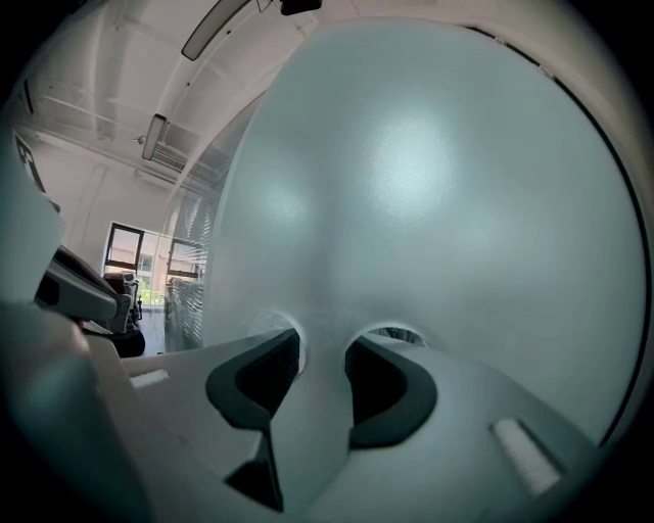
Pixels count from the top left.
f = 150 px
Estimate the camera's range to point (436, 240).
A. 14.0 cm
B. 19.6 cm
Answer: B
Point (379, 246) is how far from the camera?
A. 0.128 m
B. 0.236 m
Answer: B
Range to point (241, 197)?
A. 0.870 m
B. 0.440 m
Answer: B
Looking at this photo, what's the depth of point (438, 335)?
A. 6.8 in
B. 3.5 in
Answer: A
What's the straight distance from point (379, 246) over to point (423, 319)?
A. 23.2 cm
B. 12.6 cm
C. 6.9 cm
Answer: B
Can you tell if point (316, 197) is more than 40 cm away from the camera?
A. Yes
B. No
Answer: B
